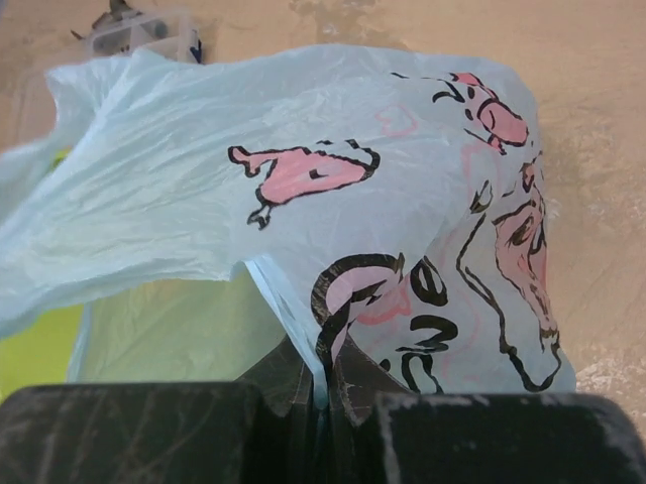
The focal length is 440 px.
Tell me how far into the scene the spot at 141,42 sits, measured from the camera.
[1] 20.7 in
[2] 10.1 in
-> 1
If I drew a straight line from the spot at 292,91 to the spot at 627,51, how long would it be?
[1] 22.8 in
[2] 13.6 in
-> 2
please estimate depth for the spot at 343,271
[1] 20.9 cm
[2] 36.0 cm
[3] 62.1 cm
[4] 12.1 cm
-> 4
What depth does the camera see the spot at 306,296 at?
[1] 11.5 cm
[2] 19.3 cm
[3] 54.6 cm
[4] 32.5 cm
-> 1
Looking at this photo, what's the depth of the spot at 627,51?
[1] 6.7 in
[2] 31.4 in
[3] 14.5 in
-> 3
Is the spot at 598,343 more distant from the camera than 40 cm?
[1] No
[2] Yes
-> 1
